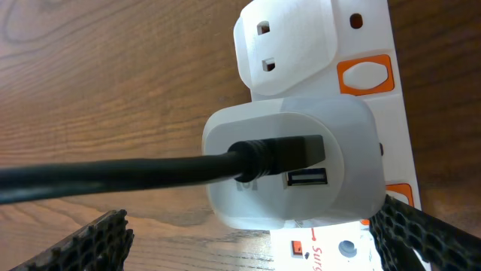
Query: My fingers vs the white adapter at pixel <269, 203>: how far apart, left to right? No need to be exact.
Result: 1 cm right
